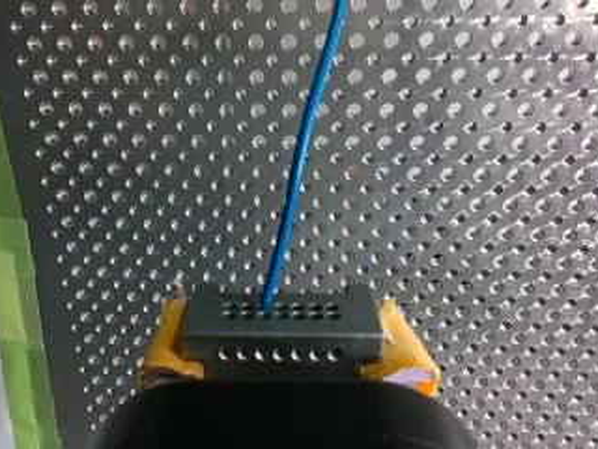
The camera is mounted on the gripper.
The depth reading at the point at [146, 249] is 0.400 metres.
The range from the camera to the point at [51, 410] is 0.468 metres.
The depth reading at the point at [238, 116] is 0.357 metres.
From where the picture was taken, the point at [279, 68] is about 0.343 metres away.
